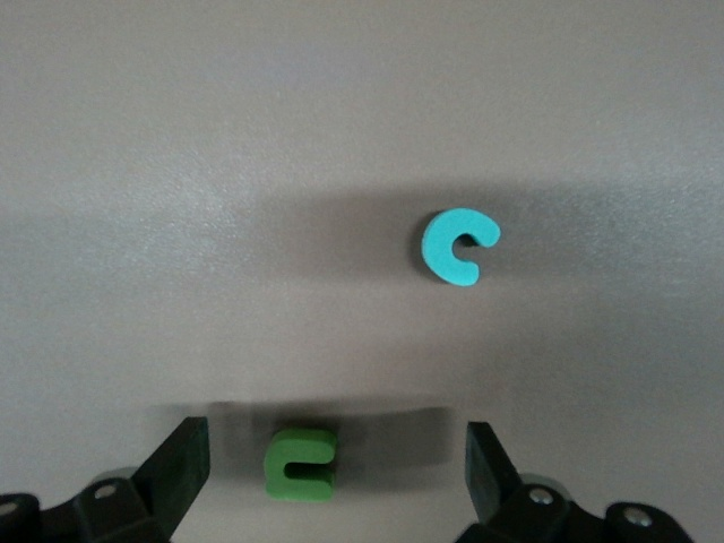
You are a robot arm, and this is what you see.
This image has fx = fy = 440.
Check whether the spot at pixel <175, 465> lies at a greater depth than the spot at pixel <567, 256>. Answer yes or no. No
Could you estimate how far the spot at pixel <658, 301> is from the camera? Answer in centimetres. Roughly 15.1 cm.
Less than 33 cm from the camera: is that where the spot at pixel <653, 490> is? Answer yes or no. Yes
